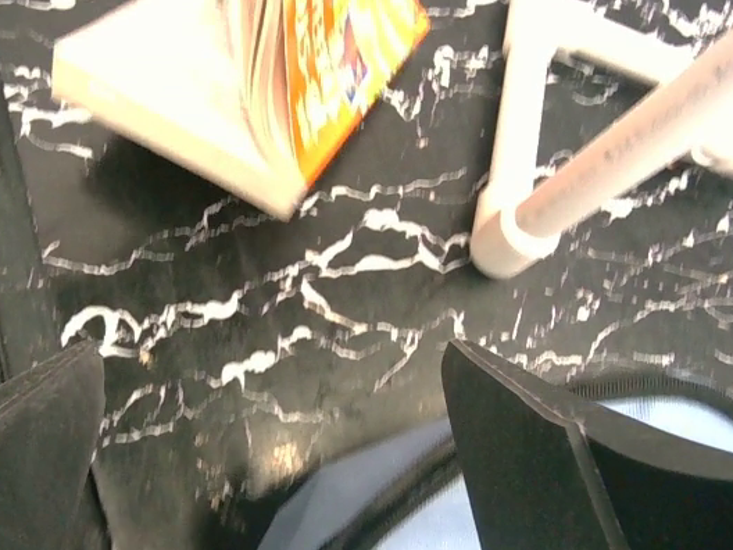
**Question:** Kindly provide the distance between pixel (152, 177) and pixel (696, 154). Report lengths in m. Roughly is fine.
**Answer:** Around 0.34 m.

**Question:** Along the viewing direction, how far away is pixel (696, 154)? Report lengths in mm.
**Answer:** Around 414 mm.

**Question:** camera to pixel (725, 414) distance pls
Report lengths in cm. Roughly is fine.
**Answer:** 25 cm, roughly.

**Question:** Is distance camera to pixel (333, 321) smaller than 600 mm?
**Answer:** Yep.

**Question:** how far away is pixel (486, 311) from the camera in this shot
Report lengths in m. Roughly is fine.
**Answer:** It's 0.35 m away.

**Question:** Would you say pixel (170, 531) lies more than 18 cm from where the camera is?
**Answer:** Yep.

